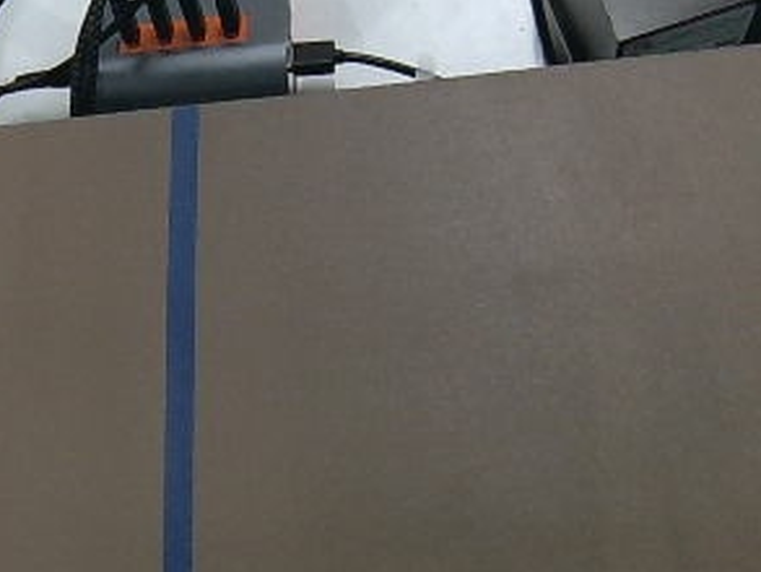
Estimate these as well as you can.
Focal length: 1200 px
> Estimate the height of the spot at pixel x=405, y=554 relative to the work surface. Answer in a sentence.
Relative to the work surface, the height of the spot at pixel x=405, y=554 is 0.0 cm.
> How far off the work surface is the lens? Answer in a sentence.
The camera is 38.0 cm above the work surface.
